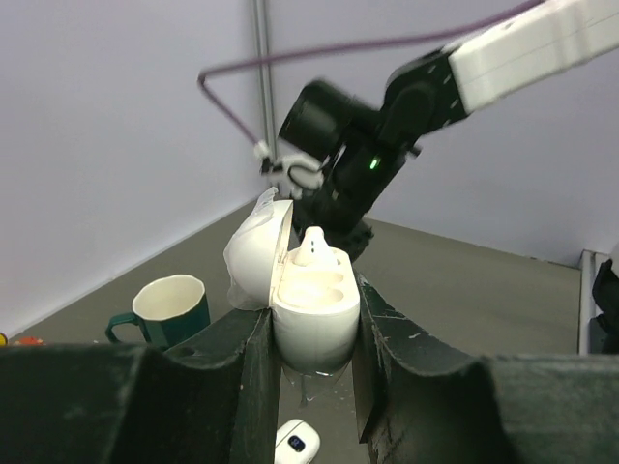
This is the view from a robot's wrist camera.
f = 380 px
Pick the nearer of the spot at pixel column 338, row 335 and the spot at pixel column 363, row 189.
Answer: the spot at pixel column 338, row 335
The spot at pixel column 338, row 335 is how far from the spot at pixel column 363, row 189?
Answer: ~292 mm
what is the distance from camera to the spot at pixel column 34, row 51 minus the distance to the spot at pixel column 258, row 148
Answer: ~74 mm
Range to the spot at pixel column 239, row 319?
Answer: ~97 mm
